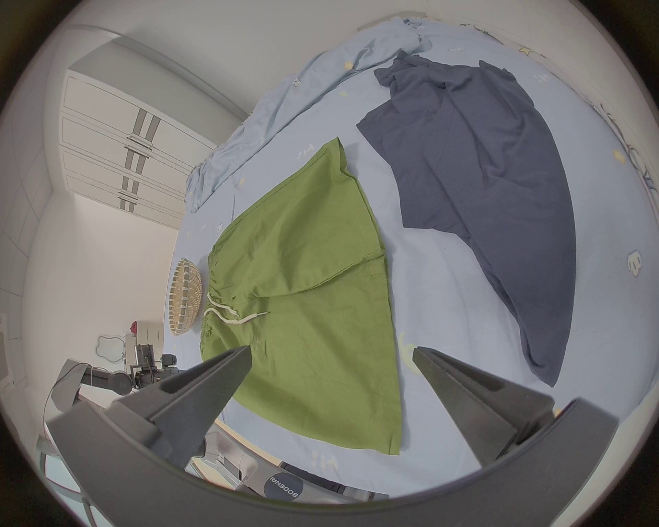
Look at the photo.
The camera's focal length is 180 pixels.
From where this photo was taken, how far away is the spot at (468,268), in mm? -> 168 mm
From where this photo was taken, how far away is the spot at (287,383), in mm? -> 257 mm
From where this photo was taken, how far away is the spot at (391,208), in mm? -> 240 mm
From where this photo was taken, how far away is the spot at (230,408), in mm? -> 326 mm
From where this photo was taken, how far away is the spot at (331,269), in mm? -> 251 mm
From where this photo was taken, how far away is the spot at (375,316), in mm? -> 214 mm
